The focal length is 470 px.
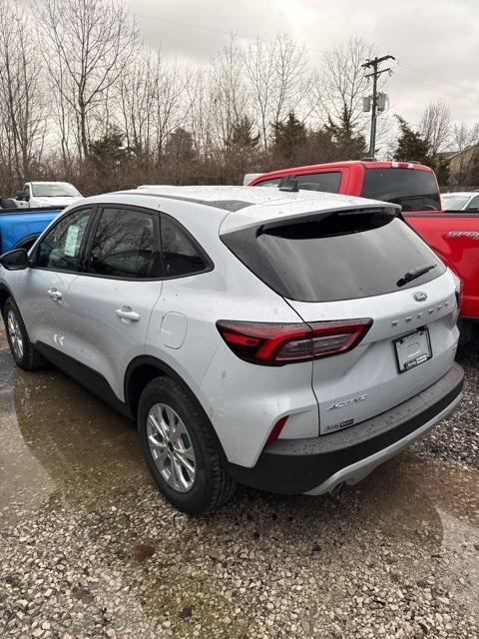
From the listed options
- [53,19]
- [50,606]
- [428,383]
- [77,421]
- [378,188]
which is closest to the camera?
[50,606]

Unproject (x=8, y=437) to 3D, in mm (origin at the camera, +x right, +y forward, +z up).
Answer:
(-1678, 3436, -859)

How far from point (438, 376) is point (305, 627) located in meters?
1.37

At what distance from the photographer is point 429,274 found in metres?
2.54

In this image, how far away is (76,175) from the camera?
2477 cm

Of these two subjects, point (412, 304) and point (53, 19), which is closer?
point (412, 304)

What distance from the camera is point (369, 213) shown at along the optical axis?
2.52 m

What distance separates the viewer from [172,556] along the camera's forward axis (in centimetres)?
229

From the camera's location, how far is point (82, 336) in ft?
10.5

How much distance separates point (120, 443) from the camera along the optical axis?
333 cm

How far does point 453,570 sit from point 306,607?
0.72 m

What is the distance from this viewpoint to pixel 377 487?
2779 millimetres

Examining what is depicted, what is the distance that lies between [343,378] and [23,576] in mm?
1736

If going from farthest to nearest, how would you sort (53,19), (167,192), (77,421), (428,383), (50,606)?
(53,19)
(77,421)
(167,192)
(428,383)
(50,606)

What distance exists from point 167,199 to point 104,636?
2.10 m

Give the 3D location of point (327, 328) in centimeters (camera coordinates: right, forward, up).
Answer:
(36, 192, -4)

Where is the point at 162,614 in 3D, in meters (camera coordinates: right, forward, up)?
(-0.33, 1.99, -1.24)

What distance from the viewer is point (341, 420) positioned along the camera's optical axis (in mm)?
2014

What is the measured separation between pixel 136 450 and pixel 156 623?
1386mm

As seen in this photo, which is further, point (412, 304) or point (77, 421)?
point (77, 421)

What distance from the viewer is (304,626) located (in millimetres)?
1929

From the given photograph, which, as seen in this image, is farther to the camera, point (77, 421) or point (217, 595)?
point (77, 421)

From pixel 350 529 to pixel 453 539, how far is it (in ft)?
1.65
